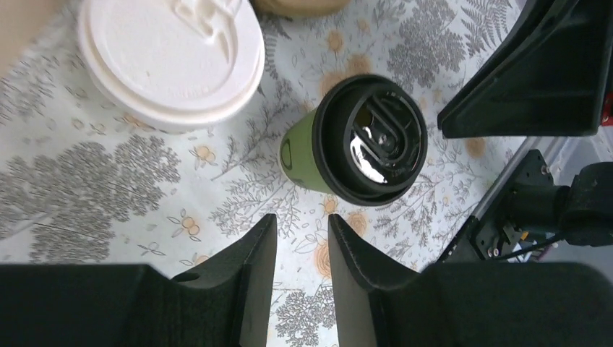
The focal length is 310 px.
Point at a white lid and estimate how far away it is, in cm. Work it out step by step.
Pixel: (179, 47)
Endpoints: (99, 55), (259, 55)
Apparent size = 259 - 99 = 160 px
Physical size ≈ 7.3 cm
Distance from the camera = focal length × physical size / apparent size = 310 × 7.3 / 160 = 14.1 cm
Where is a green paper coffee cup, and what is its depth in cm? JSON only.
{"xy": [354, 147], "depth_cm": 19.4}
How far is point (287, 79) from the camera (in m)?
0.306
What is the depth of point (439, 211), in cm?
38.9
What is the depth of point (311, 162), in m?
0.212
